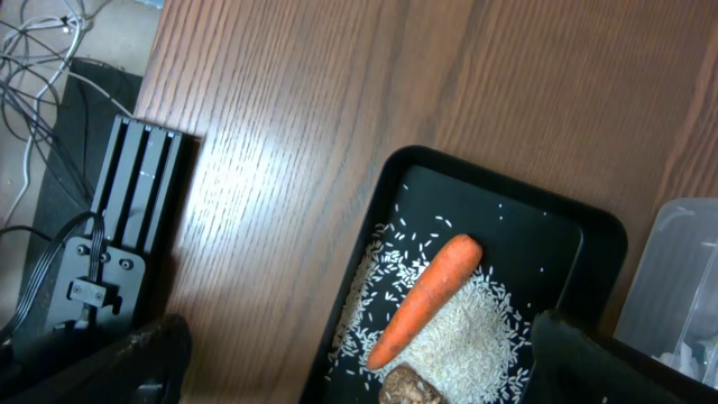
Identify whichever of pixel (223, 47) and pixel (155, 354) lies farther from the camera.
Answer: Pixel (223, 47).
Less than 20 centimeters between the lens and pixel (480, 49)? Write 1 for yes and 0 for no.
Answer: 0
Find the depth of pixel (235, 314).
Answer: 31.7 centimeters.
